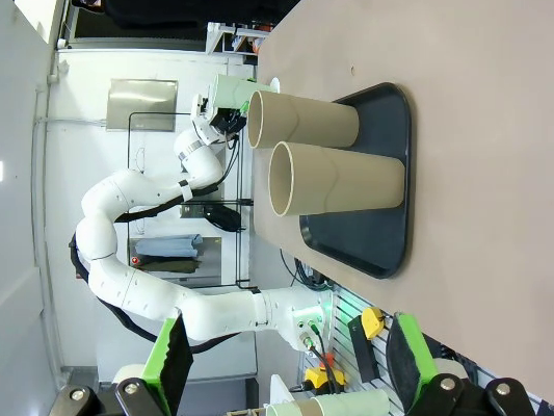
(1) The surface at (509, 77) is how far from the camera? No need to be exact.
Solution: 29 centimetres.
(2) The surface at (491, 290) is how far from the camera? No need to be exact.
Solution: 32 centimetres.
(3) The surface at (6, 25) is how far from the camera? No need to be exact.
Solution: 234 centimetres.
(4) The surface at (37, 50) is how far from the camera? No need to be exact.
Solution: 314 centimetres.
